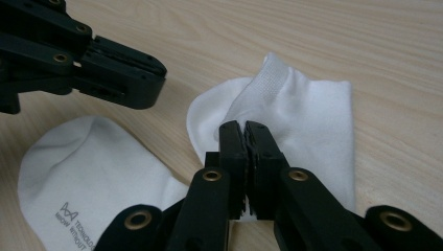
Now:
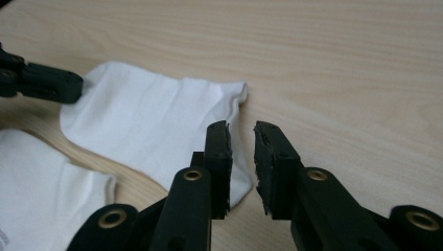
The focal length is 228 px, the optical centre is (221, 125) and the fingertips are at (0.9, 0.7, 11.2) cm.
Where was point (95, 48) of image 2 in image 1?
[188, 34]
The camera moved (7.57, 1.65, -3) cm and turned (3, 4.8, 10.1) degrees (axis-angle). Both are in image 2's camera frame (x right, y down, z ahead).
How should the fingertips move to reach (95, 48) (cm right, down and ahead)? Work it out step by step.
Match in image 1: (188, 34)
Lens distortion: small
Without the rotation = (188, 34) rotated by (-3, -4.8, -10.1) degrees = (155, 55)
Disparity in x = 155 − 95 = 60 px
Pixels from centre = 155 − 221 = -66 px
Depth = (focal length × move right − pixels from centre × move ahead) ÷ disparity = (228 × 7.57 − (-66) × (-3)) ÷ 60 = (1725.96 − 198) ÷ 60 = 1527.96 ÷ 60 = 25.5 cm
Right of the camera = (x − centre x) × depth ÷ focal length = (95 − 221) × 25.5 ÷ 228 = -14.1 cm
Down from the camera = (y − centre y) × depth ÷ focal length = (48 − 125) × 25.5 ÷ 228 = -8.6 cm
From the fingertips = (right, down, depth) − fingertips = (-14.1, -8.6, 25.5) − (0.9, 0.7, 11.2) = (-15.0, -9.3, 14.3) cm
Between the fingers? no
